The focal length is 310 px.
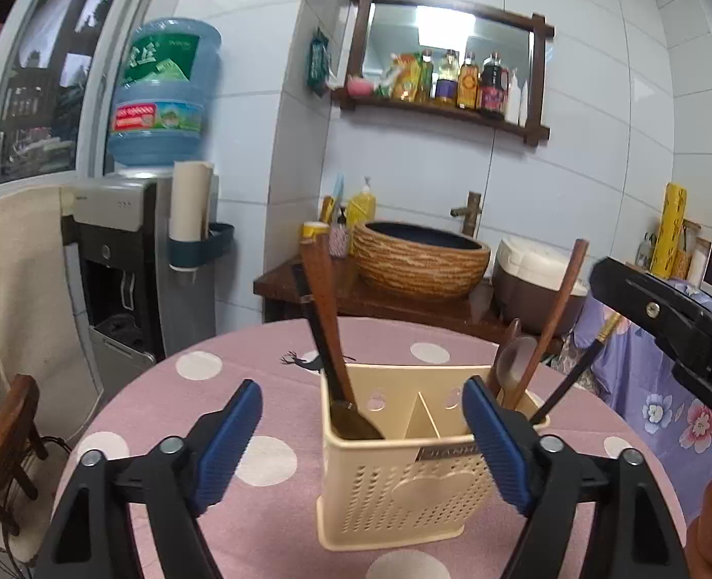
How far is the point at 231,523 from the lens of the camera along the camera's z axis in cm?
20.0

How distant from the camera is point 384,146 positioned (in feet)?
3.37

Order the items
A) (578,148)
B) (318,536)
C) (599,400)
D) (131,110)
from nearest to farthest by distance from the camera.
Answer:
1. (318,536)
2. (599,400)
3. (131,110)
4. (578,148)

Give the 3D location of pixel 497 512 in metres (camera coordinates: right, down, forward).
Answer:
(0.143, 0.225, 0.233)

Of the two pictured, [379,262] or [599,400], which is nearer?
[599,400]

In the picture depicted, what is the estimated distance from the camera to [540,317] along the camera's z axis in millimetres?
624

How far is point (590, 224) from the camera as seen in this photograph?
3.093ft

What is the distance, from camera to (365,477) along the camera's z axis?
0.15 m

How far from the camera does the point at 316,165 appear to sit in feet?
3.37

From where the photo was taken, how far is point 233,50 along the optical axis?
0.63 metres

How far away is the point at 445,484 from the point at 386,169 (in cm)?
104.3

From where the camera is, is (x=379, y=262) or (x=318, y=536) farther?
(x=379, y=262)

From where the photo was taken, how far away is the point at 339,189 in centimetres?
107.3

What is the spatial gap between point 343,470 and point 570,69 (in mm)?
1391

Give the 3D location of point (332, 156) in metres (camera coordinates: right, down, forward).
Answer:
(-0.087, -0.487, 1.072)

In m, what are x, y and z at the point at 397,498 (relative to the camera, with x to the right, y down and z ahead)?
(0.026, 0.131, 0.165)

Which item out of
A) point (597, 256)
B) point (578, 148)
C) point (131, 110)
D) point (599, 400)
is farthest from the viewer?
point (597, 256)

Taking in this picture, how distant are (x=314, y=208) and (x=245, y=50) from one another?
0.61 metres

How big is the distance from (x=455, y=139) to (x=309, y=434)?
1.02 metres

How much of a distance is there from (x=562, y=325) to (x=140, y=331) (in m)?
1.09

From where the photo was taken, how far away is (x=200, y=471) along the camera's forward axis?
0.06 metres

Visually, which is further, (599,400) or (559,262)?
(559,262)

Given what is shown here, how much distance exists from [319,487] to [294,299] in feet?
1.73
